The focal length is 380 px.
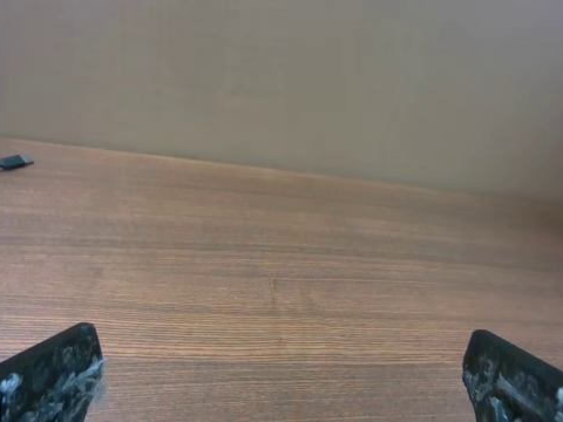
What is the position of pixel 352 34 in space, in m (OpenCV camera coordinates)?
(0.103, -0.257, 0.550)

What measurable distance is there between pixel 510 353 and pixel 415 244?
0.449m

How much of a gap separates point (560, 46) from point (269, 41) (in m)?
0.465

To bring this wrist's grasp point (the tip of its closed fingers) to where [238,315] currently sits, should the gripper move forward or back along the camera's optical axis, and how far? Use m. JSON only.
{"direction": "forward", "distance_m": 0.242}

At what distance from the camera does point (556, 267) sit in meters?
0.520

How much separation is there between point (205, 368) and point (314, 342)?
9.5 cm

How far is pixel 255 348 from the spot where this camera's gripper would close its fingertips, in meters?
0.230

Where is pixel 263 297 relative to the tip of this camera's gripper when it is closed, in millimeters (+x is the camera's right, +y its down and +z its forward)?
(-18, 48, 269)

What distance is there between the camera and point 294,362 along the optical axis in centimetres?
30.4

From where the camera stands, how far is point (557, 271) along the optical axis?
1.676 feet

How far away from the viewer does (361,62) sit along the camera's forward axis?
0.572 m

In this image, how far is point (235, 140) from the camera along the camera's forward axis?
2.006ft

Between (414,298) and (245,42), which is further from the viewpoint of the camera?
(245,42)

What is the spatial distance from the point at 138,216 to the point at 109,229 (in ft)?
0.127

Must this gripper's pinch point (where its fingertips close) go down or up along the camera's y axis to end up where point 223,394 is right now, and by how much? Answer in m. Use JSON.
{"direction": "down", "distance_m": 0.097}

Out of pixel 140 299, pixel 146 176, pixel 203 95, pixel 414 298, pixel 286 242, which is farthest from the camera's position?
pixel 203 95

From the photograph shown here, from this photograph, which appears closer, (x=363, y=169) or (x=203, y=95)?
(x=203, y=95)

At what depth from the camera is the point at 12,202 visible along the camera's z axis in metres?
0.420

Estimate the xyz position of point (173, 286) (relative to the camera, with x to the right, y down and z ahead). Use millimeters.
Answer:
(-101, 70, 355)

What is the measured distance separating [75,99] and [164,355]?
431mm

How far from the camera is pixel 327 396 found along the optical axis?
11.17 inches

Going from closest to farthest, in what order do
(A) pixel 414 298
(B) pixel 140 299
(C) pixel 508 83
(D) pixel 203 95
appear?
(B) pixel 140 299
(A) pixel 414 298
(D) pixel 203 95
(C) pixel 508 83

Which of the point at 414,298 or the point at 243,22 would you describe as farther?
the point at 243,22

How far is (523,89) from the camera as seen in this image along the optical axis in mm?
623

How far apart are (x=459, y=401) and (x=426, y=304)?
11.3 centimetres

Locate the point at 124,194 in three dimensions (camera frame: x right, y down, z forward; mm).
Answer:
(-196, -21, 479)

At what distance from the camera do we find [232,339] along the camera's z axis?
31.4 cm
